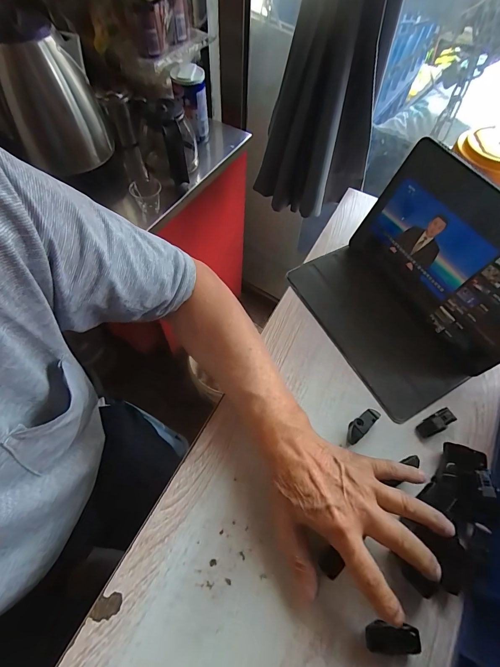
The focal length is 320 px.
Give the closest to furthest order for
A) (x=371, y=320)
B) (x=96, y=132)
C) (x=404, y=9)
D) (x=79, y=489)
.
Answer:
(x=79, y=489)
(x=371, y=320)
(x=96, y=132)
(x=404, y=9)

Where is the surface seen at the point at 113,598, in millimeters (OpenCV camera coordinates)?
(-123, 240, 288)

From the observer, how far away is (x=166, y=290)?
1.070 feet

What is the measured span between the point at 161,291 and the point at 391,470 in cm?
29.0

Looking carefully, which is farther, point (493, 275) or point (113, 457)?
point (113, 457)

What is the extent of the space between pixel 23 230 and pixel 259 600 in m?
0.359

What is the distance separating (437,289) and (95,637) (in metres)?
0.509

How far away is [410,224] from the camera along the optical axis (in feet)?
1.369

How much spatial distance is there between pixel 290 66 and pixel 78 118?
0.359 metres

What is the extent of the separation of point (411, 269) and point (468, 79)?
0.578 meters

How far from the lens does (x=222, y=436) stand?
356 mm

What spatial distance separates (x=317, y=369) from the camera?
403 mm

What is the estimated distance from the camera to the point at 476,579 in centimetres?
29.1

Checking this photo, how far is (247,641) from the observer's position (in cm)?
27.6

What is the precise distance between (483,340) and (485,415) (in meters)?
0.091

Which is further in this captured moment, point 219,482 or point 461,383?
point 461,383

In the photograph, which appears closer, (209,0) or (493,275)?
(493,275)

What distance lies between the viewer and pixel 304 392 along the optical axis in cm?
38.7

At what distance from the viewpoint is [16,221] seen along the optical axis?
20.5 centimetres

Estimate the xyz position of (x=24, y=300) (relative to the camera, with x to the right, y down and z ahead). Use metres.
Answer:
(-0.164, -0.024, 0.232)

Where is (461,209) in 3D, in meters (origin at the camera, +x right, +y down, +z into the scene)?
(0.243, -0.143, 0.366)

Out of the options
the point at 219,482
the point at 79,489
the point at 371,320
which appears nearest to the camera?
the point at 219,482

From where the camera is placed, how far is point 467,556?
303mm
